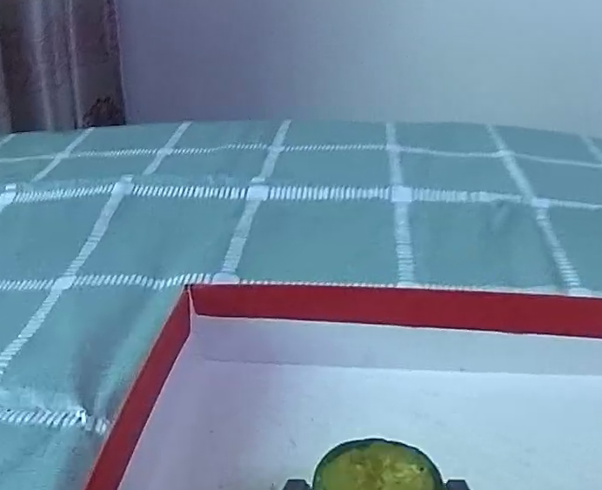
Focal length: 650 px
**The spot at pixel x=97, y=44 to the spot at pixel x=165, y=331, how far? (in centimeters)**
110.2 centimeters

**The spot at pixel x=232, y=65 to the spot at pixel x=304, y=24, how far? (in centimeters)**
15.6 centimeters

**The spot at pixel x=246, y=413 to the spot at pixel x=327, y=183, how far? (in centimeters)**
22.3 centimeters

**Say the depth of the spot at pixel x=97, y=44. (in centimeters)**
118.3 centimeters

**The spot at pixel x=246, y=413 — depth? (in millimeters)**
231 millimeters

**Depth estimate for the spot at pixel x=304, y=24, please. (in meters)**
1.073 meters

